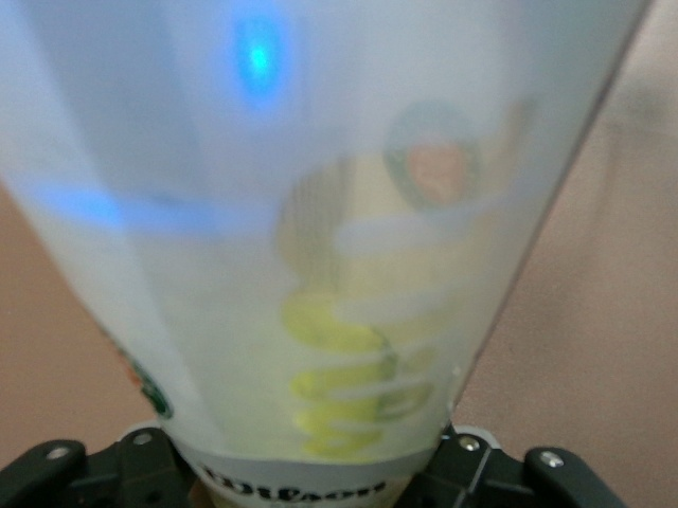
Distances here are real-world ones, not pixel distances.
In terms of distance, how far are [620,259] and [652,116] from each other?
0.754 feet

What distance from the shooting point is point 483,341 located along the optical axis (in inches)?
7.85

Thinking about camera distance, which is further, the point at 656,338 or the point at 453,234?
the point at 656,338

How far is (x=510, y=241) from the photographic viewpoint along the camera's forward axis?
194 mm

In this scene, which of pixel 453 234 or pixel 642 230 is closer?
pixel 453 234

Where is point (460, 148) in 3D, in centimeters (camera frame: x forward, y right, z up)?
(9.6, 2.8, 2.6)

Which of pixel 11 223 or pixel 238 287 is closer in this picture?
pixel 238 287

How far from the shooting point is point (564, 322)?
20.8 centimetres

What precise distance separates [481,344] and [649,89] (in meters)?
0.407

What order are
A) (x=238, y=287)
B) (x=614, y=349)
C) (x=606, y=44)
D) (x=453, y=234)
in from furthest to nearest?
(x=606, y=44)
(x=614, y=349)
(x=453, y=234)
(x=238, y=287)

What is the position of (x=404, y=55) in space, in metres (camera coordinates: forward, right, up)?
(0.075, 0.011, 0.037)

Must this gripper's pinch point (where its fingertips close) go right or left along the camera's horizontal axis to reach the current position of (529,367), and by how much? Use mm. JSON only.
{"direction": "right", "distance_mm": 97}

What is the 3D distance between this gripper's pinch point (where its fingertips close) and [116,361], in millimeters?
98

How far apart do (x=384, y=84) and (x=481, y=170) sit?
0.179ft

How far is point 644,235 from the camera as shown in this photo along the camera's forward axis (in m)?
0.257

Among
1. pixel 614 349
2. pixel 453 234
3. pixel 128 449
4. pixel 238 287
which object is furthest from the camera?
pixel 614 349

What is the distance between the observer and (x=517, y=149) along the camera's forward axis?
15.0cm

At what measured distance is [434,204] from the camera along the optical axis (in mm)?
64

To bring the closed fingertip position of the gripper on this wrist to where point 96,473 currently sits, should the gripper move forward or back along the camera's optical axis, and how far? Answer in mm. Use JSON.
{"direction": "back", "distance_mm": 60}

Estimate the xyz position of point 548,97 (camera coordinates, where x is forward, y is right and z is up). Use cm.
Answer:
(16.5, 8.3, 6.5)

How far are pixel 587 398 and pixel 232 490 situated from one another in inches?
6.67

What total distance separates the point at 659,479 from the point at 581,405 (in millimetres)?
34

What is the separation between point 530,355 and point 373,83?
16.7 cm

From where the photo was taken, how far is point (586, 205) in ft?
0.917

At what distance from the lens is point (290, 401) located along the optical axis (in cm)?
5.5

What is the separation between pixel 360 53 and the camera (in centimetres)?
6.7

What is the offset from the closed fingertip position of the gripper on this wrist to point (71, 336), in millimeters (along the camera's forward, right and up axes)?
(33, -121, 25)
